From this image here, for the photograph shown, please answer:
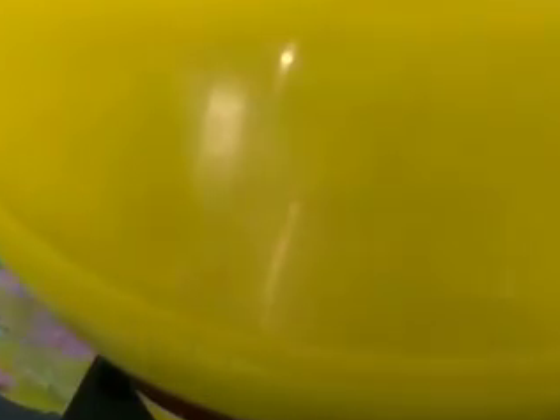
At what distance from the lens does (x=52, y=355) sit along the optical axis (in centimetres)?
33.4

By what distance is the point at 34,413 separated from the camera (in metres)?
0.417

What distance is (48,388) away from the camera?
36.7 centimetres

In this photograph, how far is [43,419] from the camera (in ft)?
1.357
